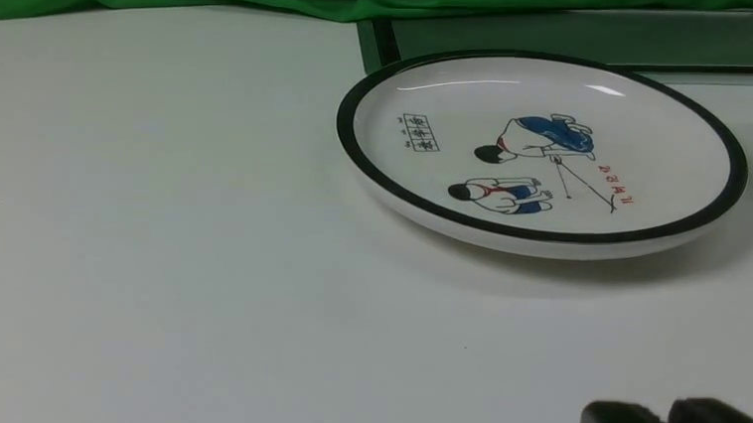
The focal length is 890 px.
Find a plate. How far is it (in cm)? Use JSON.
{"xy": [539, 153], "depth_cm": 45.0}
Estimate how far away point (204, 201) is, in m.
0.418
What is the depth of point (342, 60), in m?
0.551
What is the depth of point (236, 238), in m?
0.393
